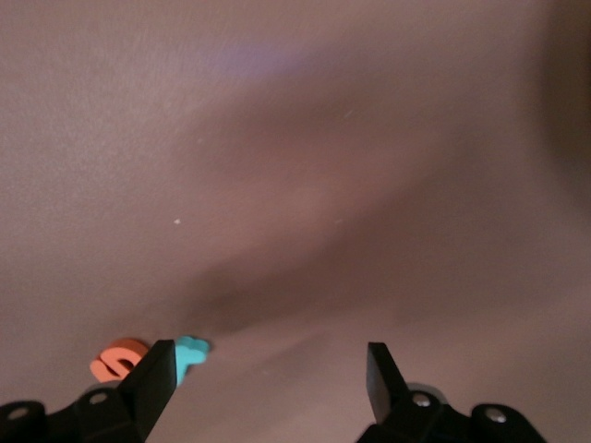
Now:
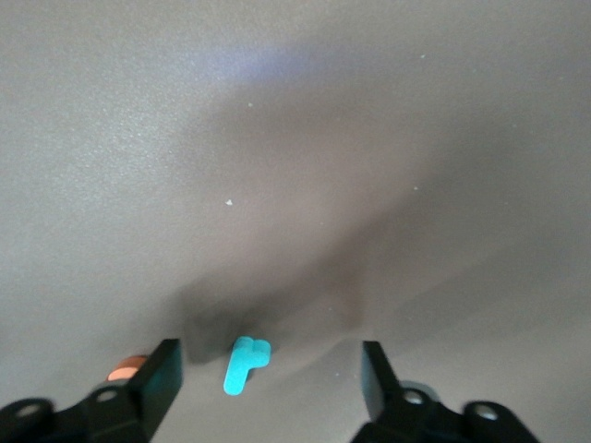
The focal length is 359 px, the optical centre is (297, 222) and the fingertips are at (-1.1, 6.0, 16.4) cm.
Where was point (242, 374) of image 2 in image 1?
[179, 368]
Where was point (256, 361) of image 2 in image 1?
[192, 358]
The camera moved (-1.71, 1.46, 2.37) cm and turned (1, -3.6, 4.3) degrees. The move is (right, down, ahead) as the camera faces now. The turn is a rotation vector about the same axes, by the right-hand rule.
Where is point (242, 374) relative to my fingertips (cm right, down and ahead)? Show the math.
In image 1: (179, 368)
Lens distortion: small
Without the rotation = (179, 368) rotated by (-1, 3.6, -4.3) degrees = (214, 380)
Shift in x = 214 - 242 = -28 px
Pixels from centre = 214 - 297 = -83 px
Depth = (focal length · move right - pixels from centre · move ahead) / shift = (359 · (-1.71) - (-83) · 2.37) / (-28) = (-613.89 - (-196.71)) / (-28) = -417.18 / (-28) = 14.9 cm
Right of the camera = (x - centre x) · depth / focal length = (242 - 297) · 14.9 / 359 = -2.3 cm
Down from the camera = (y - centre y) · depth / focal length = (374 - 222) · 14.9 / 359 = 6.3 cm
Offset = (right, down, depth) - fingertips = (-2.3, 6.3, 14.9) - (-1.1, 6.0, 16.4) = (-1.2, 0.3, -1.5) cm
Would closing now pinch that exact spot? yes
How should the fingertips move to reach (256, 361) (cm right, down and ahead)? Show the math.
In image 1: (192, 358)
Lens distortion: small
Without the rotation = (192, 358) rotated by (-1, 3.6, -4.3) degrees = (226, 370)
Shift in x = 226 - 256 = -30 px
Pixels from centre = 226 - 297 = -71 px
Depth = (focal length · move right - pixels from centre · move ahead) / shift = (359 · (-1.71) - (-71) · 2.37) / (-30) = (-613.89 - (-168.27)) / (-30) = -445.62 / (-30) = 14.9 cm
Right of the camera = (x - centre x) · depth / focal length = (256 - 297) · 14.9 / 359 = -1.7 cm
Down from the camera = (y - centre y) · depth / focal length = (361 - 222) · 14.9 / 359 = 5.8 cm
Offset = (right, down, depth) - fingertips = (-1.7, 5.8, 14.9) - (-1.1, 6.0, 16.4) = (-0.6, -0.2, -1.5) cm
Would closing now pinch that exact spot? yes
